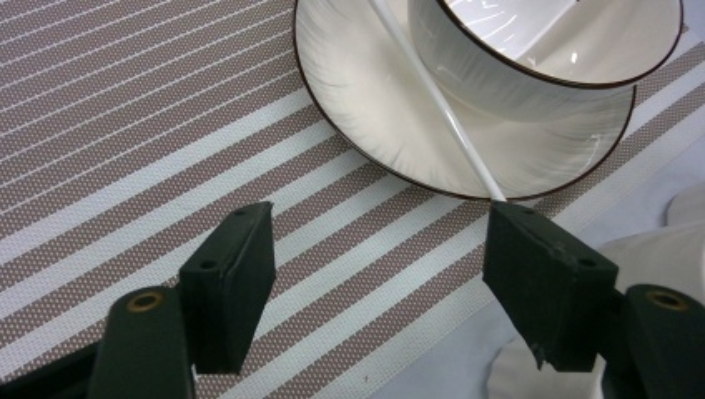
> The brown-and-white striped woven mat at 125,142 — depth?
Around 0.182 meters.
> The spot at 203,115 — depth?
Around 0.191 meters.
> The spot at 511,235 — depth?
Around 0.087 meters.
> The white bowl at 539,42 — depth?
Around 0.179 meters.
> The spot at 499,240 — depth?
Around 0.092 meters.
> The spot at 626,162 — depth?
Around 0.212 meters.
